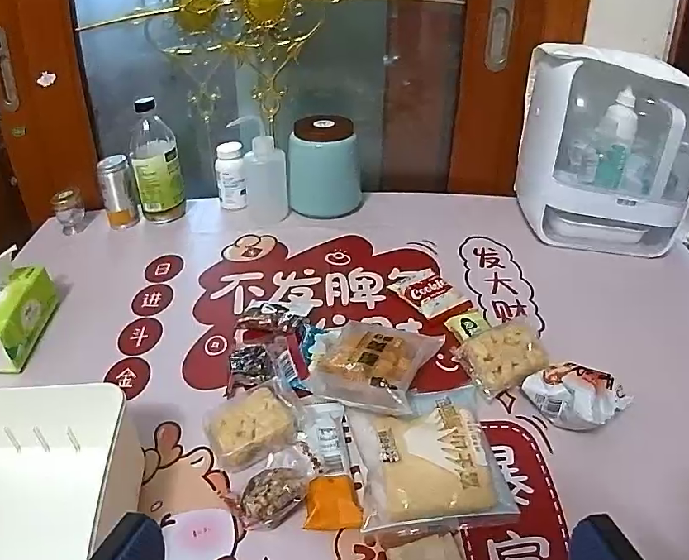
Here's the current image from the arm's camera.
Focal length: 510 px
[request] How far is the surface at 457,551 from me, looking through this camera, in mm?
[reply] It's 339 millimetres away.
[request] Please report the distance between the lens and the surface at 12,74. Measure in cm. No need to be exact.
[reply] Looks like 68 centimetres.
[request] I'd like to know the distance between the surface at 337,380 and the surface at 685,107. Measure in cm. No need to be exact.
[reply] About 60 centimetres.
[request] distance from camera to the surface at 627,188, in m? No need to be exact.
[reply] Looks like 0.64 metres.
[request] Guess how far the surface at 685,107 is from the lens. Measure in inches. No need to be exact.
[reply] Maybe 22 inches.
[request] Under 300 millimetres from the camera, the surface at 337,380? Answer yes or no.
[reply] no
